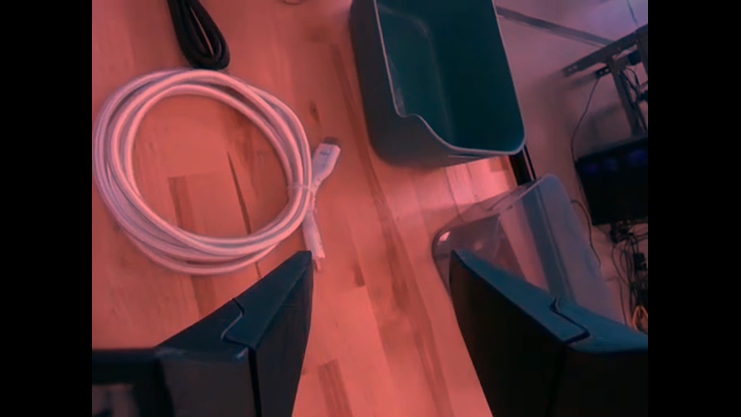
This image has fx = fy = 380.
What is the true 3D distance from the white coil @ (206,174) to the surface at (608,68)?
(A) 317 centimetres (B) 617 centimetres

A

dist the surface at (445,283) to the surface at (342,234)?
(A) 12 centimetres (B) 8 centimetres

A

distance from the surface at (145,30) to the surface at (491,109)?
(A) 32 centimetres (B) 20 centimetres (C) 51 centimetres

A

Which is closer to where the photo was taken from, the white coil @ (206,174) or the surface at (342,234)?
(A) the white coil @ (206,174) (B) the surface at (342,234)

A

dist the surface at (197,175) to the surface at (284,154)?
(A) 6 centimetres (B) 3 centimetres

A

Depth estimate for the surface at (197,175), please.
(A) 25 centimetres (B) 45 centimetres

A

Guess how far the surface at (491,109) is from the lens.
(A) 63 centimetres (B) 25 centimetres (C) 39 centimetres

C

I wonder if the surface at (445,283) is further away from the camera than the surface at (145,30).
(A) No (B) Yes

B

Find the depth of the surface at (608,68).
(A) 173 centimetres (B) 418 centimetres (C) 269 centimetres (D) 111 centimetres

C

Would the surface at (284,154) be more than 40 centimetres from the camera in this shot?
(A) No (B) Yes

A

